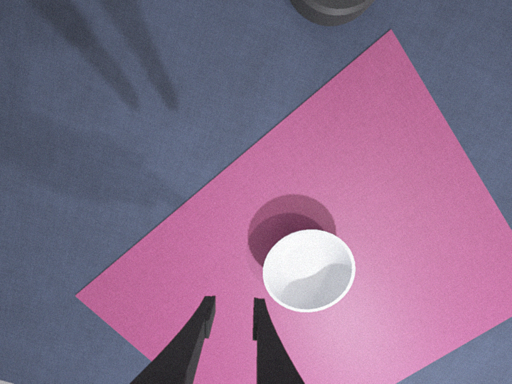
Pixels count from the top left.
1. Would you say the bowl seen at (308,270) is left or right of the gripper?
right
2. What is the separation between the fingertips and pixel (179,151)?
16 cm
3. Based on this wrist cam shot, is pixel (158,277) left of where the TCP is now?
yes
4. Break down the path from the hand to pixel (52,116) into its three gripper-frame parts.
19 cm to the left, 13 cm up, 10 cm forward
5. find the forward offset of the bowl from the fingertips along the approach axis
11 cm
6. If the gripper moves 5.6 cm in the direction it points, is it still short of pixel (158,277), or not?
yes
